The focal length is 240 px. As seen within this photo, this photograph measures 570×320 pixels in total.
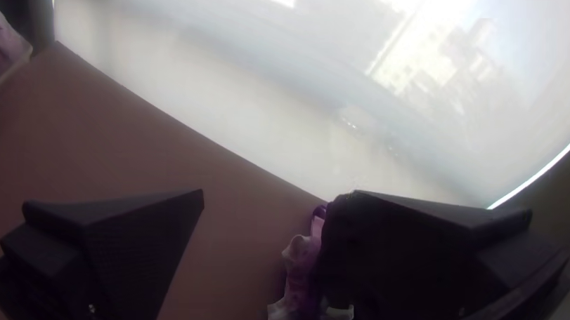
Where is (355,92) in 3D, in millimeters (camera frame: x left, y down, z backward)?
(-152, -142, -485)

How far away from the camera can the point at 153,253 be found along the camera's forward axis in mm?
66

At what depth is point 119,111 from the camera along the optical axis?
45.6 cm

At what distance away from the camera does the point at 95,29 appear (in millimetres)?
559

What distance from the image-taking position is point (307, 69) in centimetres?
48.2

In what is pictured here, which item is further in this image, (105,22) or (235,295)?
(105,22)

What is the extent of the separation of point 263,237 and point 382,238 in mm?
405

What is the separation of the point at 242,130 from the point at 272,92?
0.387ft

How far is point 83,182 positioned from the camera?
0.352 metres

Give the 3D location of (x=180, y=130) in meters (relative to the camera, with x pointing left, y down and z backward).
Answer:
(0.235, -0.063, -0.504)

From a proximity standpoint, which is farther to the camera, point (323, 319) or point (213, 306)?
point (213, 306)

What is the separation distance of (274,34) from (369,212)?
1.491ft

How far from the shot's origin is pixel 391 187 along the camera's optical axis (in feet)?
2.123

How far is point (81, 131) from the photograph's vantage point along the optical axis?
1.284 ft

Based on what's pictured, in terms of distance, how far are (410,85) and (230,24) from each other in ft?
1.324

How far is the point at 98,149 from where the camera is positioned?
0.395 meters

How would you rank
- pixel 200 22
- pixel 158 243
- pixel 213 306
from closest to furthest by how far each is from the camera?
pixel 158 243, pixel 213 306, pixel 200 22

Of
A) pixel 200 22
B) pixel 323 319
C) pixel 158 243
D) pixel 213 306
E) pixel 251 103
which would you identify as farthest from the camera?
pixel 251 103

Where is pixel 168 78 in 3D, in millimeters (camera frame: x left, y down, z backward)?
(323, -220, -583)

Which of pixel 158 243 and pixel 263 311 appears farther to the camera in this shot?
pixel 263 311

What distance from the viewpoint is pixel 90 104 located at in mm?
428

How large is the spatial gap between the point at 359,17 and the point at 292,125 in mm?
318

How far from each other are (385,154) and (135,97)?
2.093 feet
